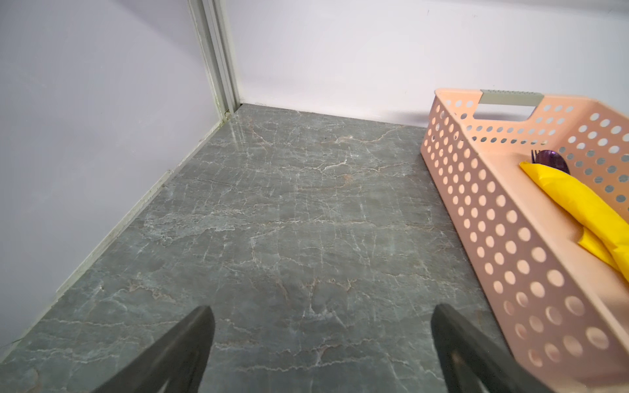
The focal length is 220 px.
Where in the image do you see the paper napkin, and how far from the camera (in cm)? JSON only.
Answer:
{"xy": [578, 207], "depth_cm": 24.4}

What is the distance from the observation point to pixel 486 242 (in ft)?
0.617

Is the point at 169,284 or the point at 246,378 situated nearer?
the point at 246,378

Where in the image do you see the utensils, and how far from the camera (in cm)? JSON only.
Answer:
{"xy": [553, 160], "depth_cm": 28.4}

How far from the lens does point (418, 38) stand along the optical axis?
0.337 m

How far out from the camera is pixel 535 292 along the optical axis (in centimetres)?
14.3

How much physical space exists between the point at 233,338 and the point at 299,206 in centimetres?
13.4

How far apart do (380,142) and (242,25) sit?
0.973ft

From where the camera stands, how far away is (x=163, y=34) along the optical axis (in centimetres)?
30.4

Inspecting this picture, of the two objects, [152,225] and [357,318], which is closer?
[357,318]

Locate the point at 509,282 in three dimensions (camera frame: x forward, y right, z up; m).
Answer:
(0.165, 0.143, -0.062)

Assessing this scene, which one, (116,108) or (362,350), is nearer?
(362,350)

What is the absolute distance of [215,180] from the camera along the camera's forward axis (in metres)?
0.286

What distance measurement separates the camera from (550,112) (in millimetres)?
294

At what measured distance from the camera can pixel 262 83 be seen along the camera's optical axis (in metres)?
0.424

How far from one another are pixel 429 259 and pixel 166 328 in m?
0.235

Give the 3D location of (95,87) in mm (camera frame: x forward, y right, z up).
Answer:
(231, -233, 104)

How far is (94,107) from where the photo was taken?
0.231 meters

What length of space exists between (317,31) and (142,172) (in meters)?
0.322
